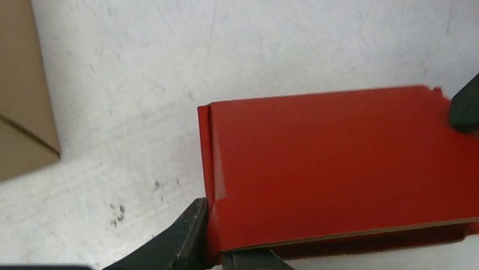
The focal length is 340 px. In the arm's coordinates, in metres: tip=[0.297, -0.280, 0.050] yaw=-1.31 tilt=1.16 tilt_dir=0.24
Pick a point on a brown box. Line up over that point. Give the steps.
Brown box: at (3, 131)
Where the gripper would land: (214, 209)
Error right in the image ≈ -0.091 m
Error up in the image ≈ 0.031 m
Image right, in the arm's axes = (cos(yaw), sin(yaw)) = (cos(-1.31), sin(-1.31)) = (0.258, -0.966)
Image up, in the arm's axes = (-sin(yaw), cos(yaw)) = (0.966, 0.258)
Move = error right × image right + error up × image up = -0.091 × (0.258, -0.966) + 0.031 × (0.966, 0.258) = (0.006, 0.096) m
Target = tip + move = (0.297, -0.280) + (0.006, 0.096) = (0.303, -0.184) m
Length of the move = √(0.006² + 0.096²) = 0.096 m
Lined up before moving (within 0.02 m)? 0.096 ≥ 0.02, so no
